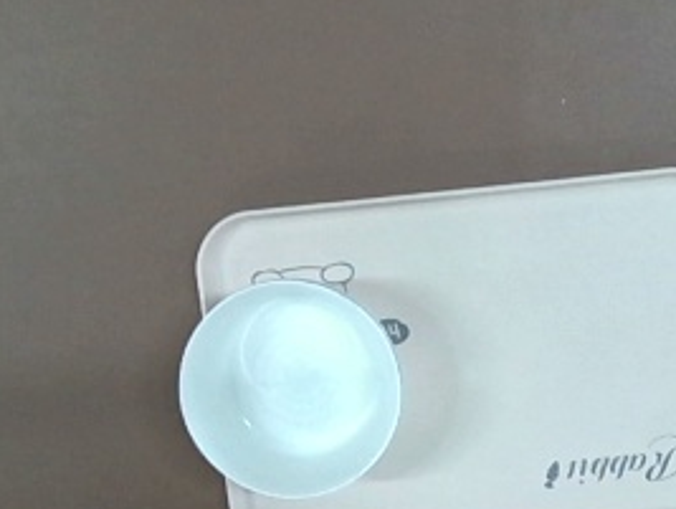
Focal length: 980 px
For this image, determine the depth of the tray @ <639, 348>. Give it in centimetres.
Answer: 56 cm
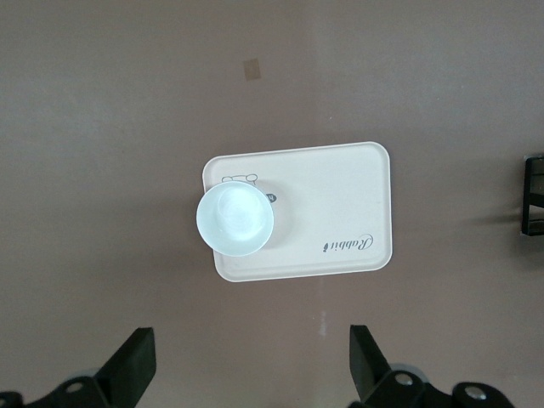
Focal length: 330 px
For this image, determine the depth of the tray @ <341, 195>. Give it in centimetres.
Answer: 55 cm
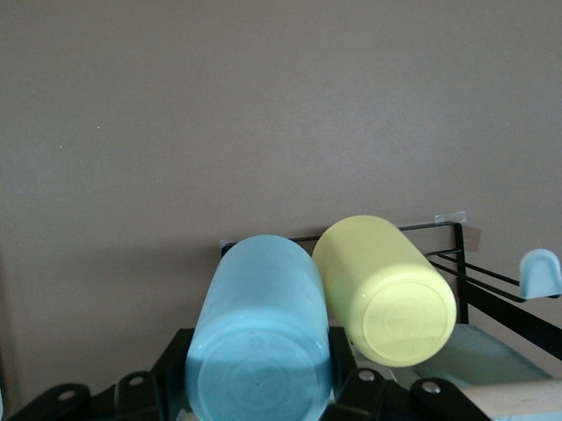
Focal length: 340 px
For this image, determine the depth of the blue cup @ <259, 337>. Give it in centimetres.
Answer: 12 cm
